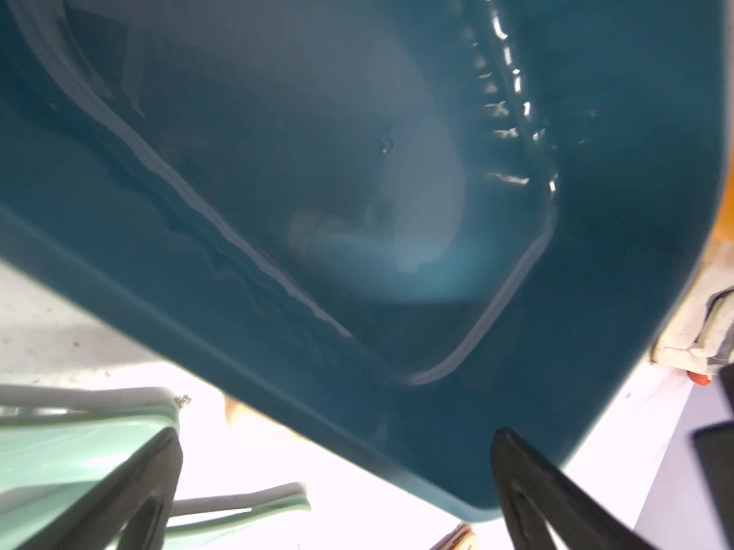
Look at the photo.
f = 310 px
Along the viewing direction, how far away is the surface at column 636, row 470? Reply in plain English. Seen from the camera, the surface at column 636, row 470 lies at a depth of 430 mm.
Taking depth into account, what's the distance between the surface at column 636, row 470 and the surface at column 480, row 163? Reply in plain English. The vector from the surface at column 636, row 470 to the surface at column 480, row 163 has a length of 489 mm.
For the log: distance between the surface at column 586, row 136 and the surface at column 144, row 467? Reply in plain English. The surface at column 586, row 136 and the surface at column 144, row 467 sit about 222 mm from each other.
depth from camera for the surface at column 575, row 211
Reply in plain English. The range from the camera to the surface at column 575, row 211 is 185 mm.
